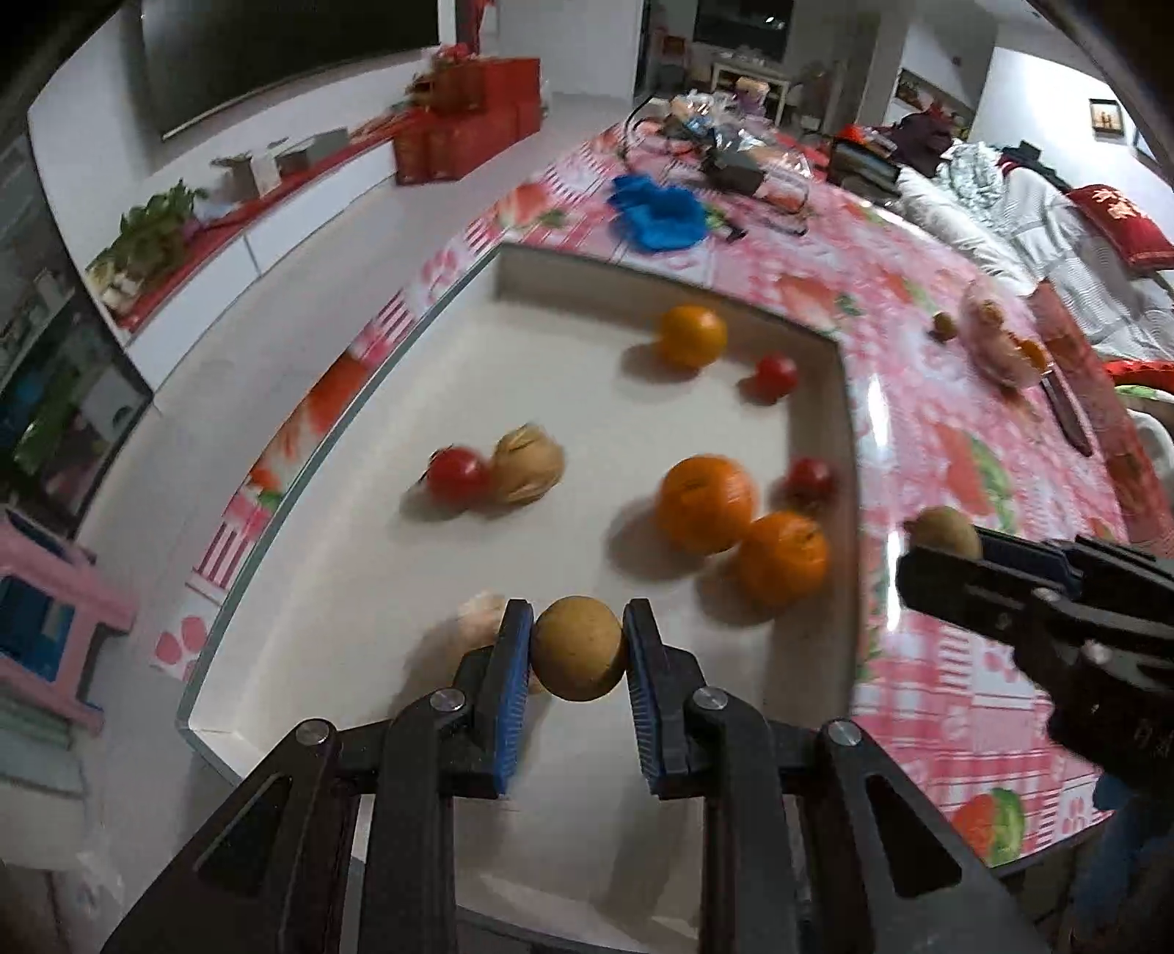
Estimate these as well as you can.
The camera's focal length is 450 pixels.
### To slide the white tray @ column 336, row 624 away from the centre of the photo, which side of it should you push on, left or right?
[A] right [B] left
A

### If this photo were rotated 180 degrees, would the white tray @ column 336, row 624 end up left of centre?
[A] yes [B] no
B

